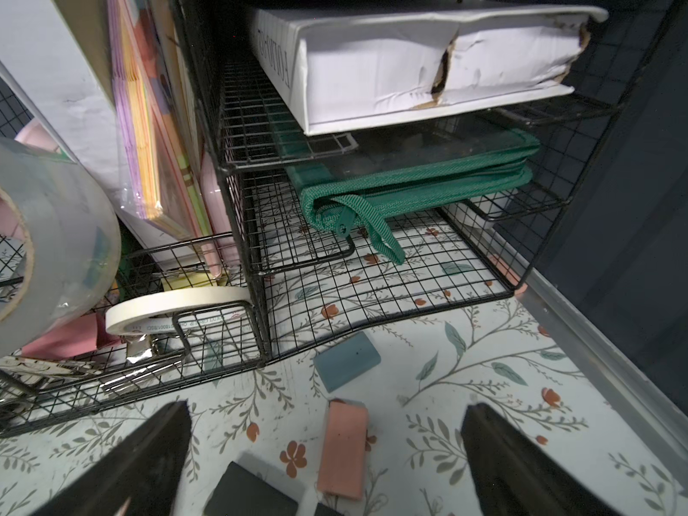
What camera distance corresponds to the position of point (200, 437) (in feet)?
0.59

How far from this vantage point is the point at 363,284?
27.0 cm

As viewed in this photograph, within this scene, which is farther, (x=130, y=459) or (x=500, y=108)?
(x=500, y=108)

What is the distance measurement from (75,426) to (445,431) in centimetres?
24.1

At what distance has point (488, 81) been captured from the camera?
155 millimetres

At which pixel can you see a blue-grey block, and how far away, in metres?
(347,361), 0.211 metres

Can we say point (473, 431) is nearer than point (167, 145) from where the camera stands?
Yes

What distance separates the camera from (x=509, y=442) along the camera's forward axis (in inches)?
3.04

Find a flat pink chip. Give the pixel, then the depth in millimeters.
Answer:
[342,446], 172 millimeters

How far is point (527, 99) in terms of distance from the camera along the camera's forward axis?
0.17 meters

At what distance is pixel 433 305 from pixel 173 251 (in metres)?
0.21

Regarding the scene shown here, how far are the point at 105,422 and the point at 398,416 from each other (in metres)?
0.19

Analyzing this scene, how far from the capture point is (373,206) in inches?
7.00

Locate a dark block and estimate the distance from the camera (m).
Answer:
[247,490], 0.156 m

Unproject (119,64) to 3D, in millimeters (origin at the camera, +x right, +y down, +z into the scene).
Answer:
(-126, -101, 153)

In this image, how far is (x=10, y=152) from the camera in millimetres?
135

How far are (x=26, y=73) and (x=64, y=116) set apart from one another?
0.02 meters

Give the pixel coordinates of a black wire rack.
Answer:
(242, 223)

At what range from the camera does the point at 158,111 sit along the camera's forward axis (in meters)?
0.16

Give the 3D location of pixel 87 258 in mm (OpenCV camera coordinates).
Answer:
(-144, 0, 154)

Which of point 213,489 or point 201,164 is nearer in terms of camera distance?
point 213,489
